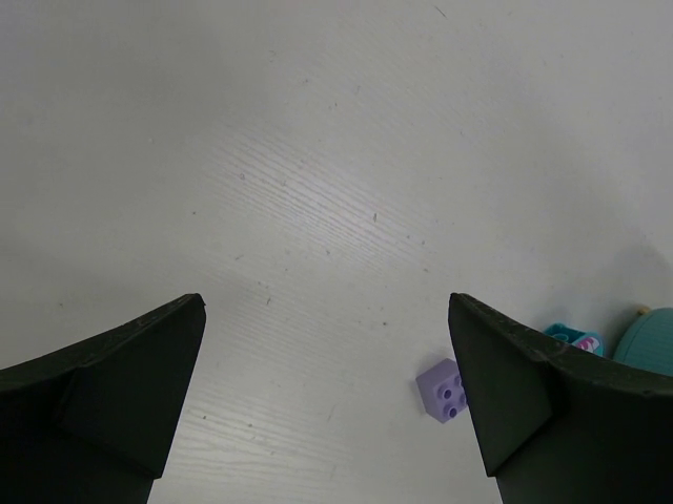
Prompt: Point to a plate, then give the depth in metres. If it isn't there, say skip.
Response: skip

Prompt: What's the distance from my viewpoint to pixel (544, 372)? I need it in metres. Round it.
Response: Pixel (544, 372) appears at a camera distance of 0.08 m.

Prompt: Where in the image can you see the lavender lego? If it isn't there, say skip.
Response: (447, 390)

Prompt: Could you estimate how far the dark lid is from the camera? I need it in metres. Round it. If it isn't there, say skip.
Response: skip

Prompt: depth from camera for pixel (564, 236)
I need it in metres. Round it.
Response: Pixel (564, 236) lies at roughly 0.36 m from the camera.

